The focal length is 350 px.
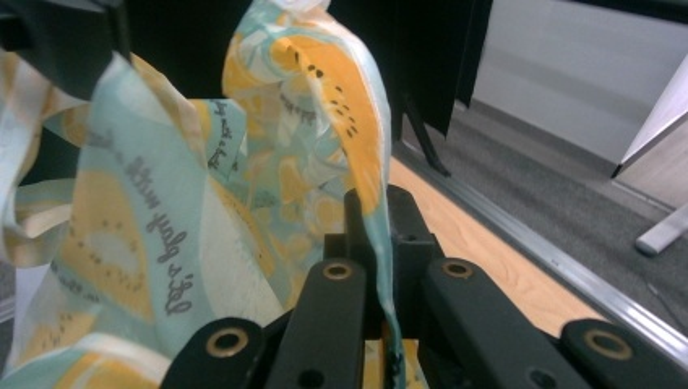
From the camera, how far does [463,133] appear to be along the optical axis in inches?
67.84

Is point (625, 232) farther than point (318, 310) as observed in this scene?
Yes

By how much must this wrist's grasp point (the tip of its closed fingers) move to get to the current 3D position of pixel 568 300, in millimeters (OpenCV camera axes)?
(273, 127, 326)

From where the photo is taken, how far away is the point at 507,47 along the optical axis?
1583mm

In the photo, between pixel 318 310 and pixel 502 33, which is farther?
pixel 502 33

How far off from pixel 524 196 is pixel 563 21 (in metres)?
0.688

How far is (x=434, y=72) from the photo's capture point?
53.65 inches

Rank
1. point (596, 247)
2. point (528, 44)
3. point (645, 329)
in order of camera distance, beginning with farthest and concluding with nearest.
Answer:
point (528, 44)
point (596, 247)
point (645, 329)

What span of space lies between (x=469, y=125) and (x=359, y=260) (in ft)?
6.036

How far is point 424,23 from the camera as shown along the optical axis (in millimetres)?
1270

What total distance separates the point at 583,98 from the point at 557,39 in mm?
257

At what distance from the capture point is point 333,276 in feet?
0.231

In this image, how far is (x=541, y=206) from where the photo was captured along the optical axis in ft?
4.451

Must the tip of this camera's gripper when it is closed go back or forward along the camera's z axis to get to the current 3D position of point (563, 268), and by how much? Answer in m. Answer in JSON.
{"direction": "forward", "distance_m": 1.050}

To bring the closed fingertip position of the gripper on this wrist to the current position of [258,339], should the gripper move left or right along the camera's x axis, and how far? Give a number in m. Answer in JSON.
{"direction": "left", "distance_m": 0.023}

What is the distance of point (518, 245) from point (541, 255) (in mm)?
76

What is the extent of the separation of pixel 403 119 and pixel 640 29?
0.888 metres

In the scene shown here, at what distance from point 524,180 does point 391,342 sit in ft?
5.181

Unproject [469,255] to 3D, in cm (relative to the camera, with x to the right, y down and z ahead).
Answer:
(17.8, 8.6, 49.5)

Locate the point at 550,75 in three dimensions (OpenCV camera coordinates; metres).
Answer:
(0.878, -0.502, 1.481)

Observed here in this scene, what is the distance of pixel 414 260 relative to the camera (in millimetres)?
79

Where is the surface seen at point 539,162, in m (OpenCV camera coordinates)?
(0.862, -0.137, 1.540)

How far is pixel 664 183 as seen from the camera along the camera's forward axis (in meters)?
1.407

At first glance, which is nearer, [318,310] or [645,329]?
[318,310]

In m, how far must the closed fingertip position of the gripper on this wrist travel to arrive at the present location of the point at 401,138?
1.679

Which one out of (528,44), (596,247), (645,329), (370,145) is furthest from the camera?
(528,44)

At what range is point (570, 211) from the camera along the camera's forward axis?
1330mm
